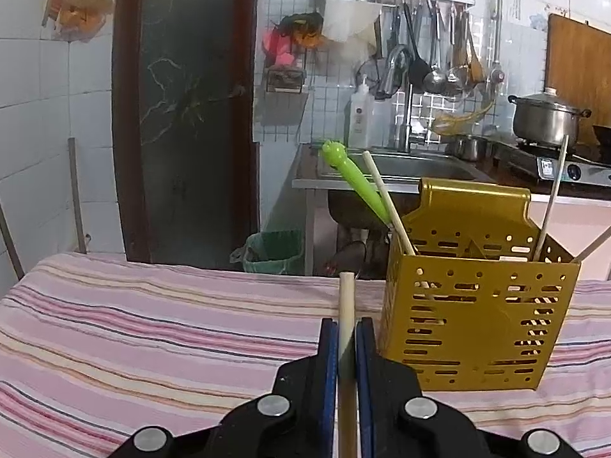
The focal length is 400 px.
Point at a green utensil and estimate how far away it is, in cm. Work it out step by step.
Position in the image: (333, 151)
Opposite edges: (324, 142), (385, 207)
Size in pixels = sqrt((385 - 324)**2 + (207 - 142)**2) = 89 px
Physical size ~ 7.0 cm
Depth = focal length * physical size / size in pixels = 400 * 7.0 / 89 = 31.5 cm
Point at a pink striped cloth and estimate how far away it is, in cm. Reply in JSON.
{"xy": [95, 350], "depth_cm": 31.1}
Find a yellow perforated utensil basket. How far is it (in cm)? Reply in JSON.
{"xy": [475, 318], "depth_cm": 29.3}
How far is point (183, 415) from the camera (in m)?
0.27
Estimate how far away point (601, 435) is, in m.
0.25
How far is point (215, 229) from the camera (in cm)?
165.5
